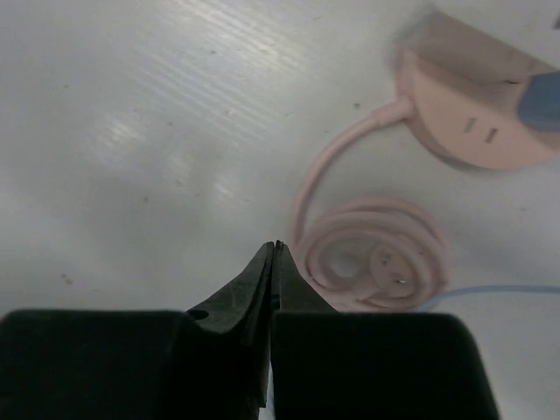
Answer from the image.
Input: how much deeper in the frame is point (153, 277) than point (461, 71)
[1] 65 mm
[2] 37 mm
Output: [1]
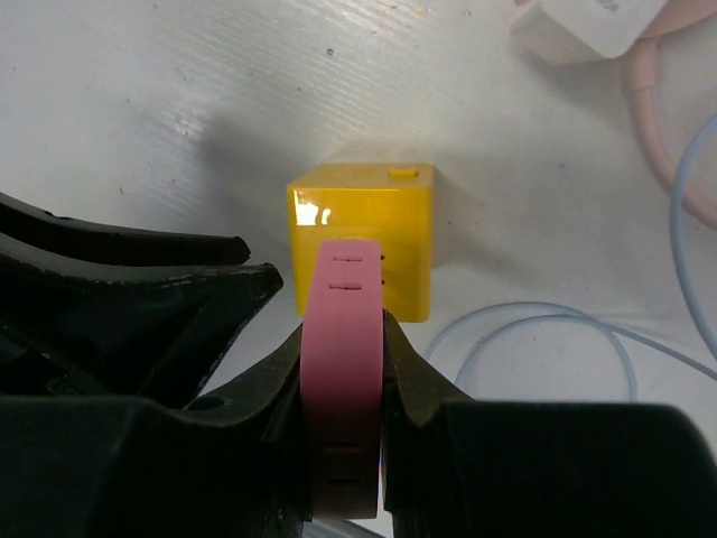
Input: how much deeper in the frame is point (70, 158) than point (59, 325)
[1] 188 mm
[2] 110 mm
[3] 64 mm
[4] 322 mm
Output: [2]
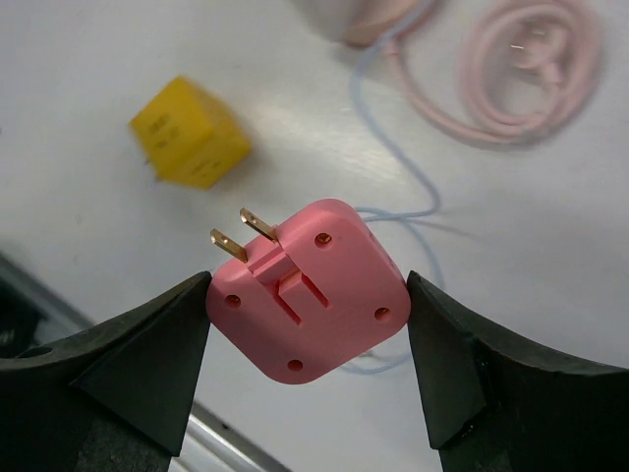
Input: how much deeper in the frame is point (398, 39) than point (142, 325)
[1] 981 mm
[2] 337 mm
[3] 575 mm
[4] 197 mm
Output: [4]
